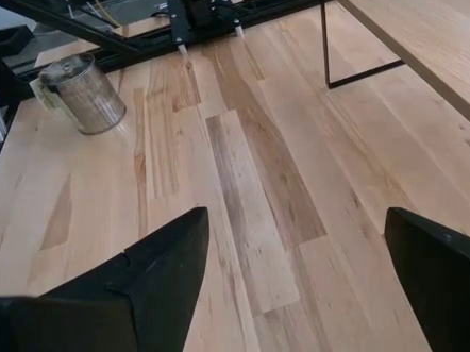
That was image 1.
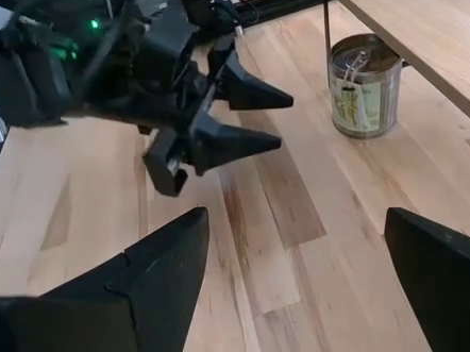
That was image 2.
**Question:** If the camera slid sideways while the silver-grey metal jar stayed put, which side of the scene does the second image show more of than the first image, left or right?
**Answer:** left

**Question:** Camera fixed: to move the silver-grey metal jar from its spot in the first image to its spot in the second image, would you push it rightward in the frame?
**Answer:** yes

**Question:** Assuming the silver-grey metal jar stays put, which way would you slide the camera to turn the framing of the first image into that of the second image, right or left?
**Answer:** left

